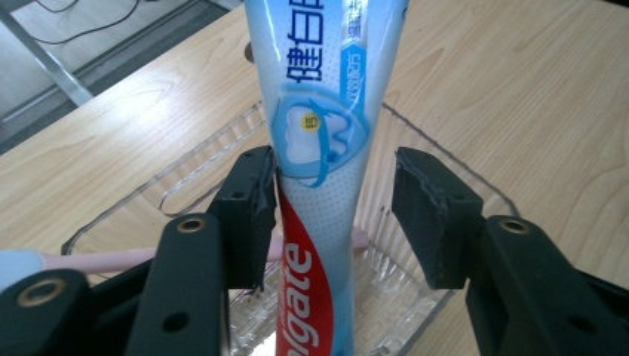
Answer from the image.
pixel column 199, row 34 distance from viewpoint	34 centimeters
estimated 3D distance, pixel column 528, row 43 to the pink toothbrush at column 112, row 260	35 centimeters
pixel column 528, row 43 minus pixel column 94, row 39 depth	-110 centimeters
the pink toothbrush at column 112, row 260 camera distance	10 centimeters
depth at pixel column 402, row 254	19 centimeters
